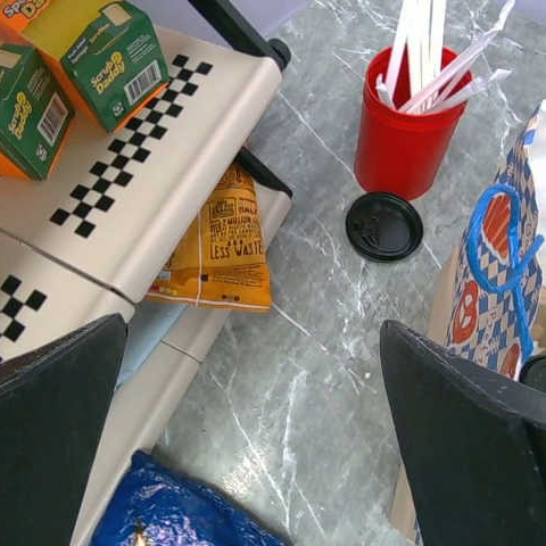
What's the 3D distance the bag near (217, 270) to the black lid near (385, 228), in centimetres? 20.9 cm.
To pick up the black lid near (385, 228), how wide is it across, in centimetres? 9.2 cm.
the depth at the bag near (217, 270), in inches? 19.3 in.
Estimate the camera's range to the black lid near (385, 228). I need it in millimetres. 538 mm.
